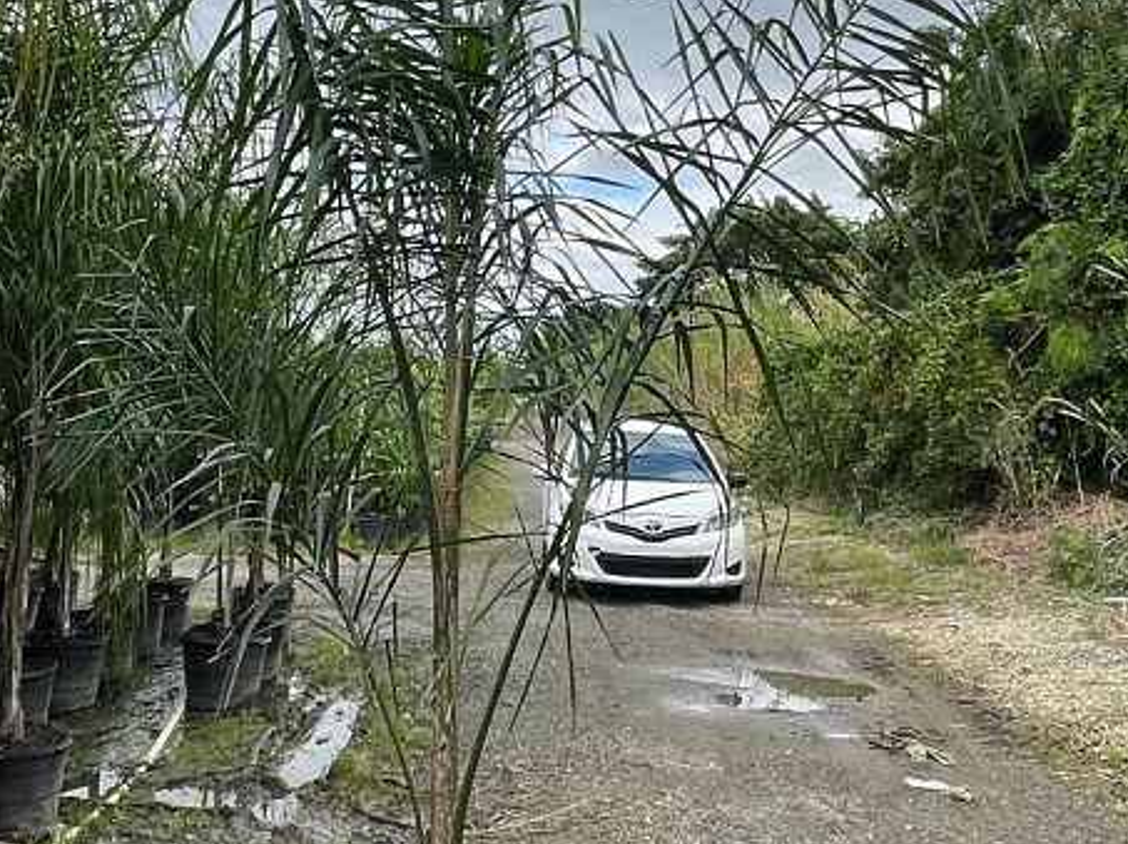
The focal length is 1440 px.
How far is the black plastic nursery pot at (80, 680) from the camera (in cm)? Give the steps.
Endpoints: (75, 631), (62, 719)
Actual size ≈ 39.1 cm
Apparent size = √((75 - 62)² + (719 - 631)²) = 89 px
Distance = focal length × actual size / apparent size = 1440 × 39.1 / 89 = 632.6 cm
